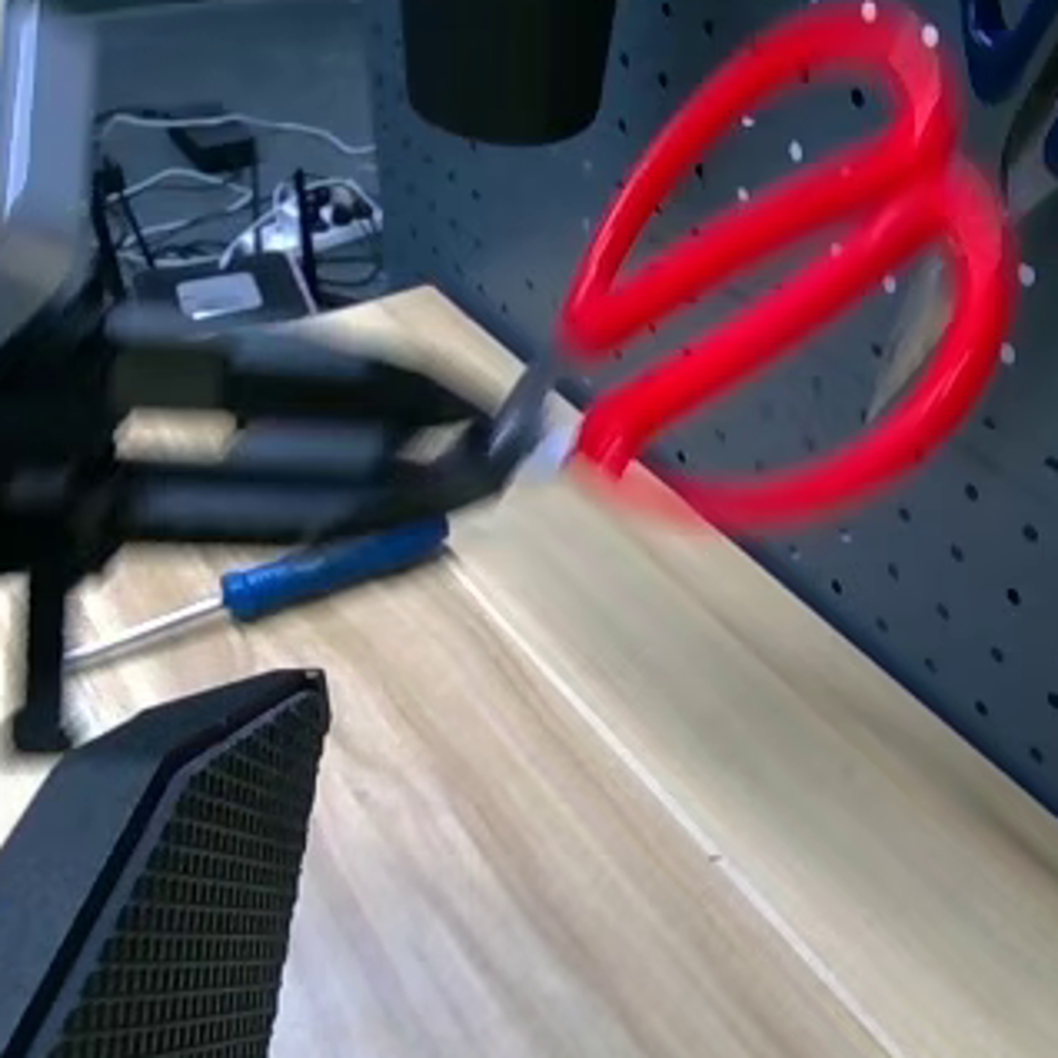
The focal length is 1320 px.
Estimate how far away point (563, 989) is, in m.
0.361
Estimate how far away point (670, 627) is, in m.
0.473
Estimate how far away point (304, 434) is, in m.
0.238
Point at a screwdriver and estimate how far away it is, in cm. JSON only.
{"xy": [254, 590], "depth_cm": 47.4}
